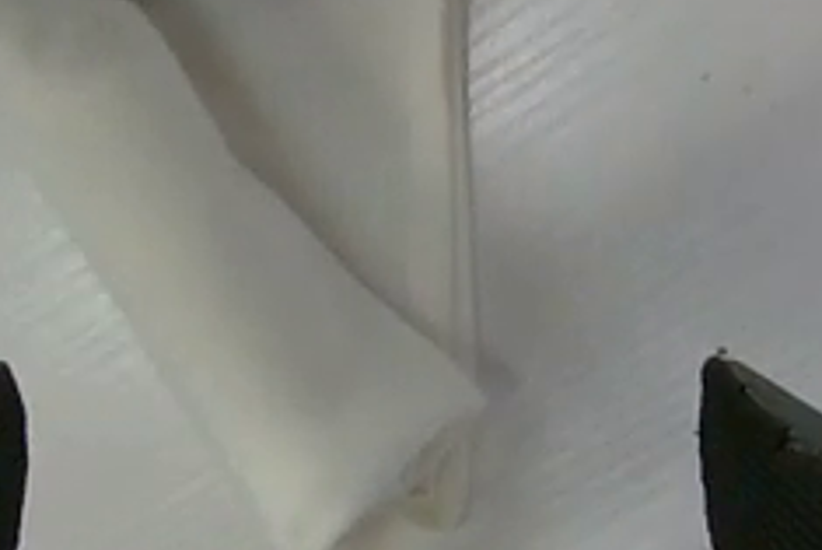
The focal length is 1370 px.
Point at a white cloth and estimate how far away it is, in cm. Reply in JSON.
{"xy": [243, 117], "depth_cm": 28.8}
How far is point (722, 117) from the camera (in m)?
0.254
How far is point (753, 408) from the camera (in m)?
0.133
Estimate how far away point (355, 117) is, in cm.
28.0
